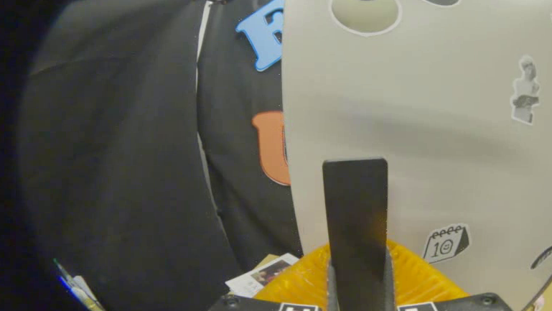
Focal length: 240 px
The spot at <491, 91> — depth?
Roughly 4.2 in.

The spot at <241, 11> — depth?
Roughly 33.8 in.

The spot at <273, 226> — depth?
Roughly 33.7 in.

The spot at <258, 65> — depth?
Roughly 32.6 in.

